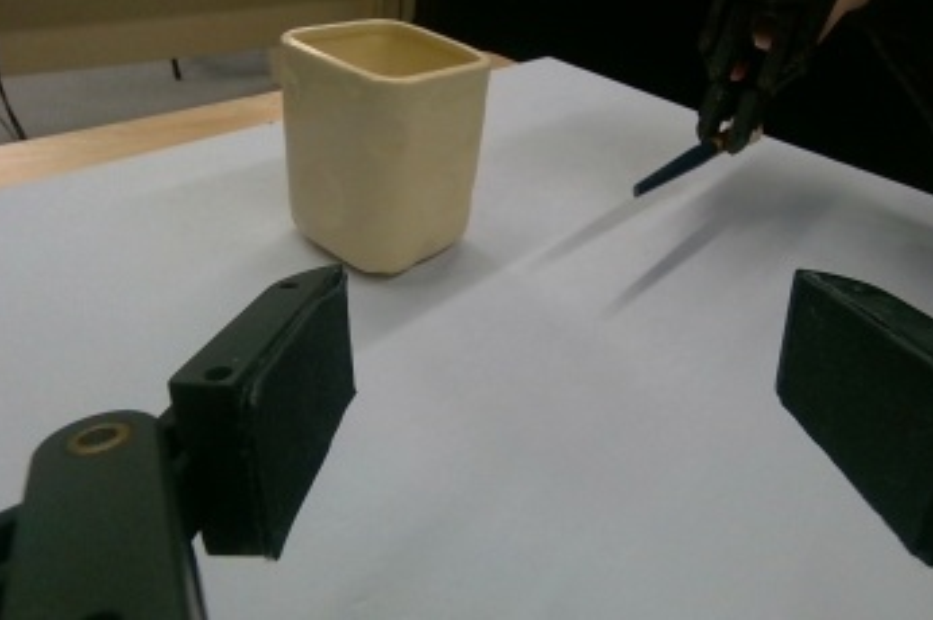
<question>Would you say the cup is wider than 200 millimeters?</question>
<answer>No</answer>
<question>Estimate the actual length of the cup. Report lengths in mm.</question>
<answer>About 142 millimeters</answer>
